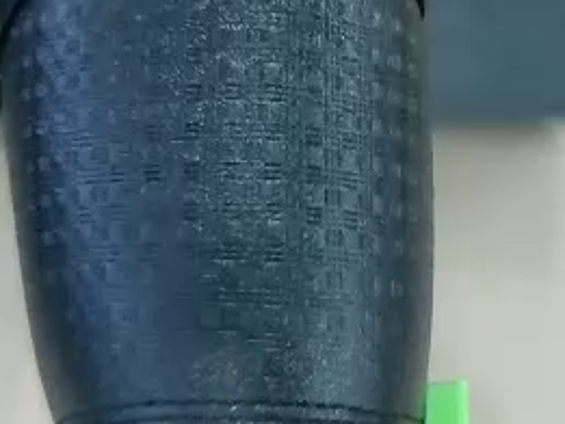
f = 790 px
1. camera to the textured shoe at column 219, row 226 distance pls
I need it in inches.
approximately 3.9 in
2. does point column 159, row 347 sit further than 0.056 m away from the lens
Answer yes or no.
yes
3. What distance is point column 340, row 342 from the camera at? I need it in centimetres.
approximately 10.1 cm
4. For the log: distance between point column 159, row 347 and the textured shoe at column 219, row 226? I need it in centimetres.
approximately 1.7 cm
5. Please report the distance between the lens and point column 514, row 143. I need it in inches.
approximately 16.1 in
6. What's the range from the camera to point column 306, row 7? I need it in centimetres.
approximately 10.2 cm
